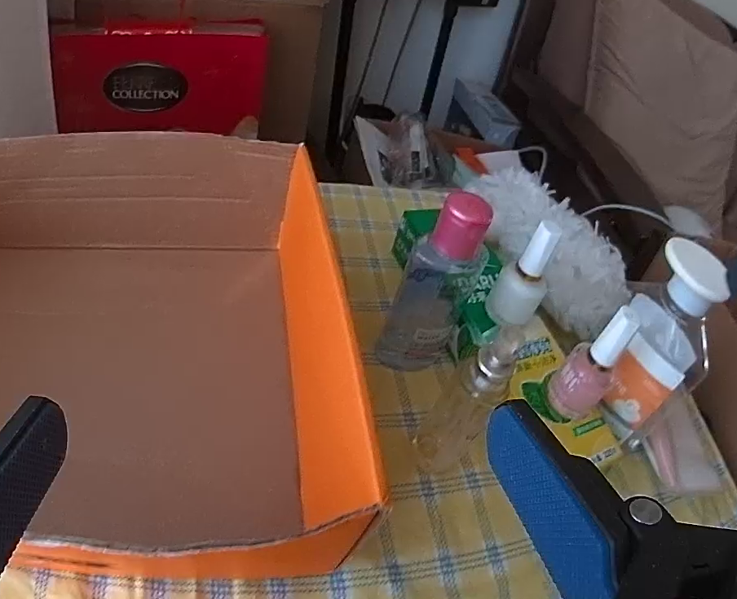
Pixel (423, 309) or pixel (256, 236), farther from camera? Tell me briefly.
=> I think pixel (256, 236).
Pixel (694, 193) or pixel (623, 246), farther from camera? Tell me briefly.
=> I think pixel (694, 193).
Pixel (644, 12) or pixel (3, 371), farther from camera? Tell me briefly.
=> I think pixel (644, 12).
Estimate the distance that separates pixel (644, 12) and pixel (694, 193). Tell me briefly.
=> ~42.1 centimeters
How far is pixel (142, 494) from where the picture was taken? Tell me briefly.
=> The depth is 22.6 centimeters.
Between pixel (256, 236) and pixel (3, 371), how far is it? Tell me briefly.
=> Looks like 20.2 centimeters.
